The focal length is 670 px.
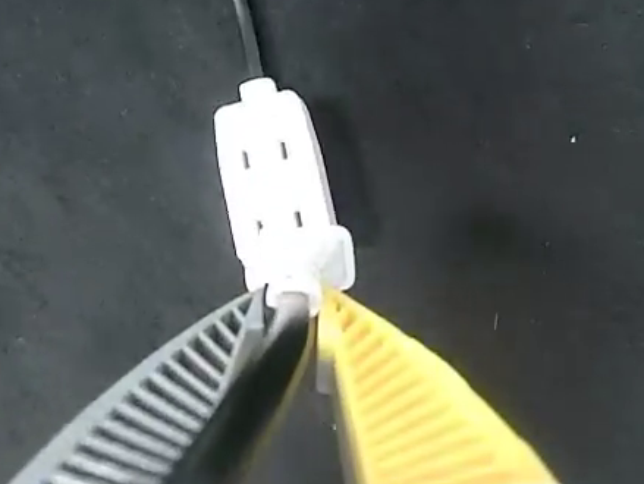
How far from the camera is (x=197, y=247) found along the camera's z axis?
0.23 meters

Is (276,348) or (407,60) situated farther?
(407,60)

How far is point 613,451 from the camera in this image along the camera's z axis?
20.9 cm

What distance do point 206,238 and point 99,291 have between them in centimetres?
4.2

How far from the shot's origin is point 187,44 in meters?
0.23

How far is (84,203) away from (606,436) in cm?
18.7

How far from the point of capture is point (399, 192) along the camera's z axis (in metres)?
0.22

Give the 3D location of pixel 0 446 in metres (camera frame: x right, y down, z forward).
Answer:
(-0.112, 0.071, 0.237)

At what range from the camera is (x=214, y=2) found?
0.23m

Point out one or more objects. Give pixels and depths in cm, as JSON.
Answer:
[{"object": "white outlet socket", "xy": [275, 185], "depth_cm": 16.0}]

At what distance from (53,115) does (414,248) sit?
0.447 feet

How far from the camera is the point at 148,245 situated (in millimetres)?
231

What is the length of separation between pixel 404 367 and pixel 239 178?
7.2 cm

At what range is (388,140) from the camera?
0.22m

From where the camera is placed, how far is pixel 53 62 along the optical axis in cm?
23.7

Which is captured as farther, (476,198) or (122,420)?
(476,198)

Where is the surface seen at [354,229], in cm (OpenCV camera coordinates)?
(1.1, -0.4, 22.1)
